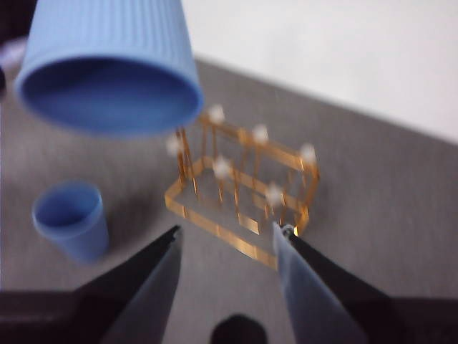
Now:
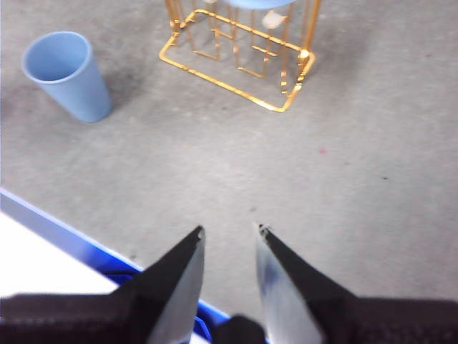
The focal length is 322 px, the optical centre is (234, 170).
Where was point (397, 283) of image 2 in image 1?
out of view
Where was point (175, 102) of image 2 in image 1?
hidden
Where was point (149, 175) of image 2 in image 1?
hidden
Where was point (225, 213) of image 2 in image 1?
out of view
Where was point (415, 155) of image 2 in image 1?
hidden
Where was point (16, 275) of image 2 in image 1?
out of view
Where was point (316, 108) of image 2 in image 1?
hidden
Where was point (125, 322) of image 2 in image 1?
on the gripper
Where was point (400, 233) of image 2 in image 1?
out of view
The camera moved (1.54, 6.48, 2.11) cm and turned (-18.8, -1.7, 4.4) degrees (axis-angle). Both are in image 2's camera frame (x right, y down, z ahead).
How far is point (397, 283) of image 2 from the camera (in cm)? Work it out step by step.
Same point in image 1: out of view, so can't triangulate
Depth ~ 38.8 cm
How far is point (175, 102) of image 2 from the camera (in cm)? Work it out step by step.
Same point in image 1: hidden, so can't triangulate
Depth ~ 49.4 cm
